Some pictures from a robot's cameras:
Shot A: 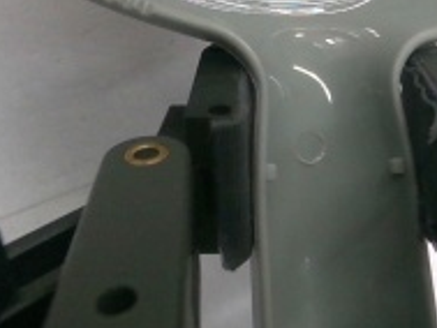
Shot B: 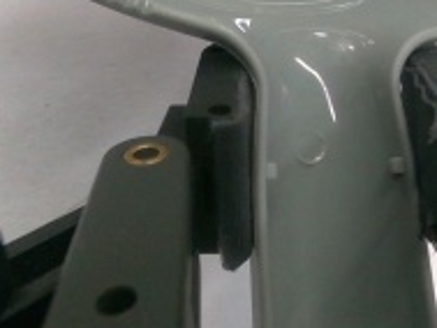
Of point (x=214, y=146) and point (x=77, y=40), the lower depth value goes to point (x=214, y=146).
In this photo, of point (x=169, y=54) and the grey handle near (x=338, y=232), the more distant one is point (x=169, y=54).
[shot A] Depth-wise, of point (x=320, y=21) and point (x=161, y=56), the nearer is point (x=320, y=21).
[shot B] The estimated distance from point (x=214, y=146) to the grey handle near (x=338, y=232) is 2.8 cm.
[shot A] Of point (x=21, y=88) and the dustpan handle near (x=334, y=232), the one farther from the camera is point (x=21, y=88).
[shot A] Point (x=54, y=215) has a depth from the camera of 14.8 cm.
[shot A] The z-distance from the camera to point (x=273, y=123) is 9.6 cm.
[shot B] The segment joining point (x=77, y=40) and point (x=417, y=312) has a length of 16.0 cm.
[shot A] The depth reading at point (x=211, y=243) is 9.0 cm.
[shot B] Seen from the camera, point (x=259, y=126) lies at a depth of 9.3 cm.
